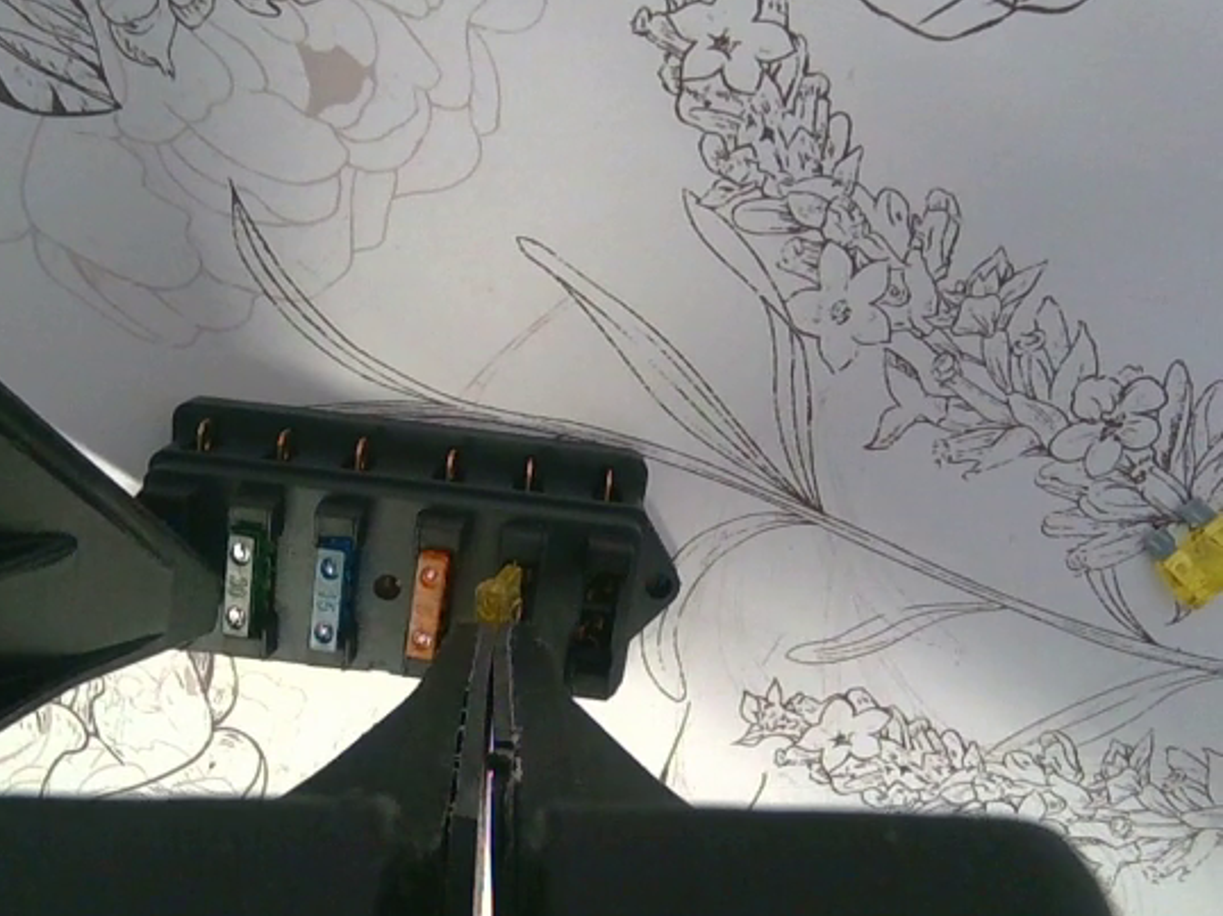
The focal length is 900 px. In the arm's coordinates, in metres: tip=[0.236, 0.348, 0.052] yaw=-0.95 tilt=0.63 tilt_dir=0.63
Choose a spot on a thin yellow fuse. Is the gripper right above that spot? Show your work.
Thin yellow fuse: at (498, 594)
Going straight down, the gripper lands at: (473, 602)
Offset right in the picture ≈ 0.005 m
Offset up in the picture ≈ 0.003 m
Picture right, in the arm's axes = (cos(yaw), sin(yaw)) = (cos(-0.95), sin(-0.95)) = (0.582, -0.813)
Picture up, in the arm's axes = (-sin(yaw), cos(yaw)) = (0.813, 0.582)
Move = offset right · picture right + offset up · picture up = 0.005 · (0.582, -0.813) + 0.003 · (0.813, 0.582) = (0.005, -0.002) m
Goal = tip + move = (0.236, 0.348) + (0.005, -0.002) = (0.241, 0.346) m
Distance to move = √(0.005² + (-0.002)²) = 0.005 m
Lined up (within 0.02 m)? 0.005 < 0.02, so yes
